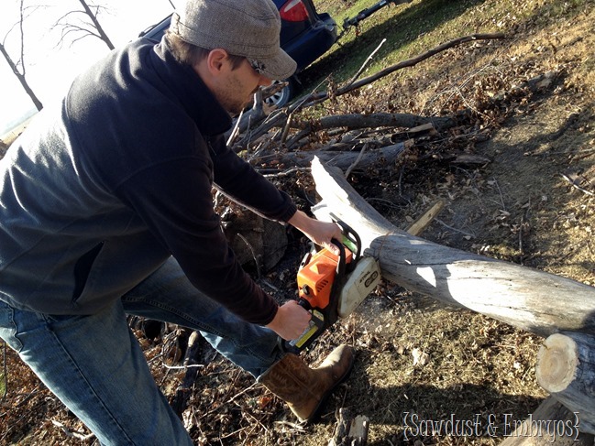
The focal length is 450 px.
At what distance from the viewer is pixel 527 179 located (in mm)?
3527

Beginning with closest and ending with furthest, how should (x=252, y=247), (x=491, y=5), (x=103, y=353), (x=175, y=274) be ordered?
(x=103, y=353)
(x=175, y=274)
(x=252, y=247)
(x=491, y=5)

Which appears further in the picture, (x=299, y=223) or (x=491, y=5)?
(x=491, y=5)

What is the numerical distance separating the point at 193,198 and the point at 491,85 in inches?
158

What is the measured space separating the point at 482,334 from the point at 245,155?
284 centimetres

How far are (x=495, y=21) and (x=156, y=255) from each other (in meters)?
5.82

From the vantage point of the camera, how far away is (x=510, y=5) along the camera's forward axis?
6.09 m

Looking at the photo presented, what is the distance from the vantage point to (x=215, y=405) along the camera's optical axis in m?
3.08

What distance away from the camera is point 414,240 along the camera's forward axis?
2.54m

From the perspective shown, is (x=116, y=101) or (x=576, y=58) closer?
(x=116, y=101)

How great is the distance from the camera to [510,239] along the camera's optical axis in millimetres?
3133

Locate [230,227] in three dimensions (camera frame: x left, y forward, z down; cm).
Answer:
(58, 388, 4)

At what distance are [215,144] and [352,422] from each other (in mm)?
1635

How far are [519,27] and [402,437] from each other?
17.0 ft

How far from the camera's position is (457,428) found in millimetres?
2305

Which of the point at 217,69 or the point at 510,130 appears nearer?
the point at 217,69

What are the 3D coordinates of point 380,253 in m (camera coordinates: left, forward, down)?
(-0.48, 2.59, 0.18)

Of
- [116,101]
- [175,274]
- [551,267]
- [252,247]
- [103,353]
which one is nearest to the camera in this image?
[116,101]

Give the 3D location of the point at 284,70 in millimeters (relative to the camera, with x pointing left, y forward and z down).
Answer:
(51, 1779, -608)

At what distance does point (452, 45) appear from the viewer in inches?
205

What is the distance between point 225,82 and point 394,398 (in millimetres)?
1995

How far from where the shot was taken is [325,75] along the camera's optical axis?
8.15m

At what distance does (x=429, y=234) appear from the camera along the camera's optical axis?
353 centimetres
